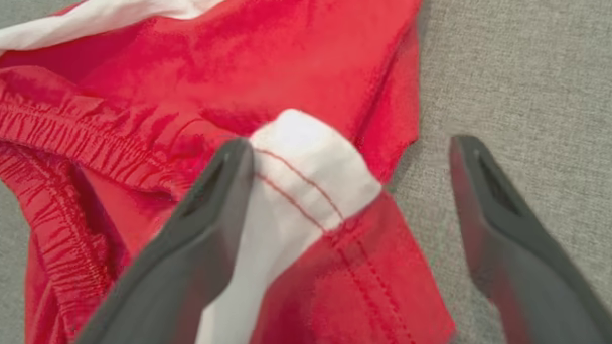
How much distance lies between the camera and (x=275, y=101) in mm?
212

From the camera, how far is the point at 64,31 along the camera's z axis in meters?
0.244

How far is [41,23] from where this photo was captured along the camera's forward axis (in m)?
0.239

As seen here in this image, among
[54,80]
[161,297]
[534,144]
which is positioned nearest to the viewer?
[161,297]

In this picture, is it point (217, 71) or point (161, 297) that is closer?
point (161, 297)

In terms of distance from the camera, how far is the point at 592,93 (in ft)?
0.652

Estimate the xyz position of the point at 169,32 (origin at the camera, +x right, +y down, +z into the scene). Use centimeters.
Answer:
(-6.9, -7.1, 25.3)

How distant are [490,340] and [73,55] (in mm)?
228

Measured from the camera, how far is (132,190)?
0.705ft

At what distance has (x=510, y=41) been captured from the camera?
0.709ft

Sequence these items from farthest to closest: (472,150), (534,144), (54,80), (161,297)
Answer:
(54,80) > (534,144) > (472,150) > (161,297)

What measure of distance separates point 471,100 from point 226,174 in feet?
0.483

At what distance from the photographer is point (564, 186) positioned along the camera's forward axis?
0.625 ft

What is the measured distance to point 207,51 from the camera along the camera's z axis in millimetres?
248

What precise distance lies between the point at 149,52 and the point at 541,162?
19.2 centimetres

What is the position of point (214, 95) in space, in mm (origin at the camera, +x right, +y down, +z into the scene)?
(-43, -36, 235)

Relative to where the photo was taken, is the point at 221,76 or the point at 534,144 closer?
the point at 534,144

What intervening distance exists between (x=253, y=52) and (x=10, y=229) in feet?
0.502

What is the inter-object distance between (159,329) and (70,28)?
21.7cm

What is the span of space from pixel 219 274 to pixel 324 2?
6.97 inches

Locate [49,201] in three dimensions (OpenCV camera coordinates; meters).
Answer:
(-0.109, 0.012, 0.222)

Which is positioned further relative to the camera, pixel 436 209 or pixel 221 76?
pixel 221 76

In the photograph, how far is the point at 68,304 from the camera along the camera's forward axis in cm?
20.7
